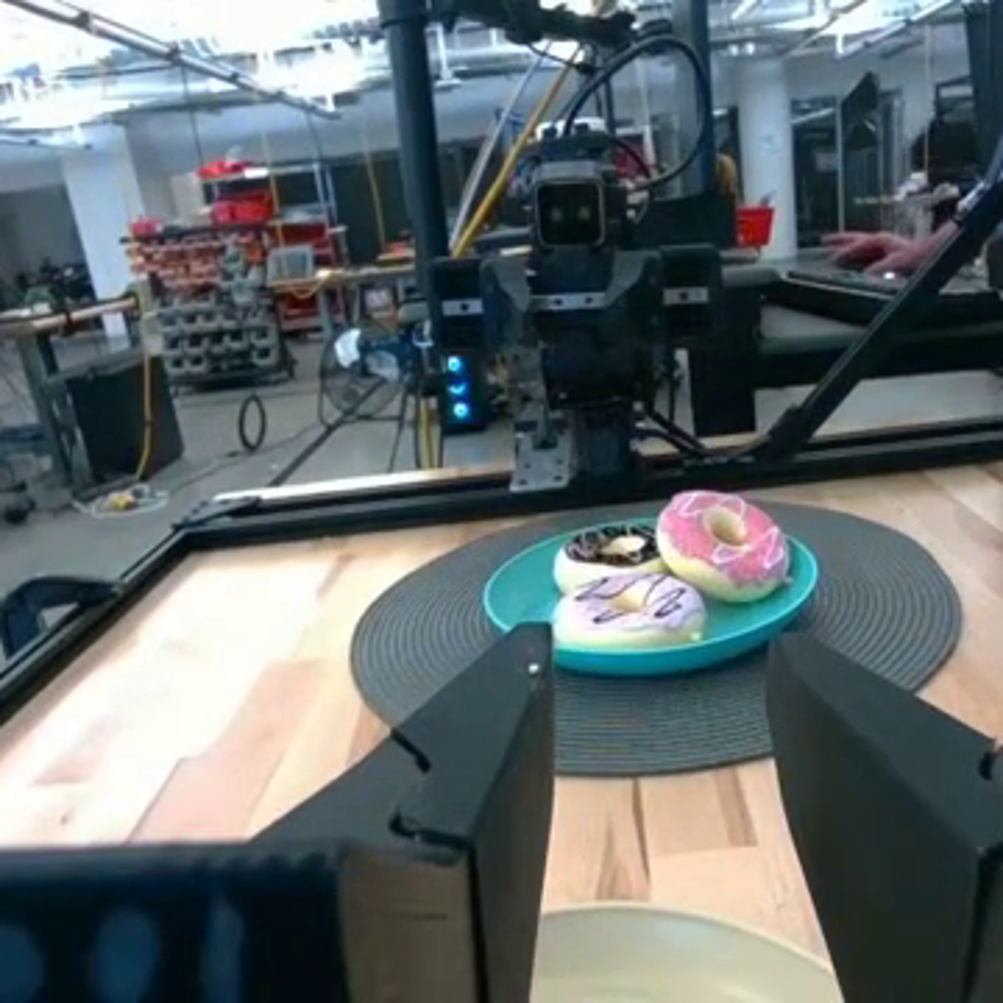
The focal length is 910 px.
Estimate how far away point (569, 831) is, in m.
0.313
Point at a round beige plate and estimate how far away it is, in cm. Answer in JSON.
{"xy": [622, 951], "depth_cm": 26.3}
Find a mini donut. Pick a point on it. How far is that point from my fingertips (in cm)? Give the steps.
Where the fingertips would meet: pixel (674, 668), depth ~ 11.0 cm
Mini donut: pixel (722, 541), depth ~ 46.2 cm
Forward = object depth - fingertip depth = 46.2 - 11.0 = 35.2 cm
Right of the fingertips ~ 5.8 cm
Down from the fingertips ~ -0.3 cm
Straight-line distance = sqrt(forward**2 + right**2 + down**2) = sqrt(35.2**2 + 5.8**2 + (-0.3)**2) = 35.7 cm
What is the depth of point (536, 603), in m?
0.461
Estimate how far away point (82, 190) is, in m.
3.842
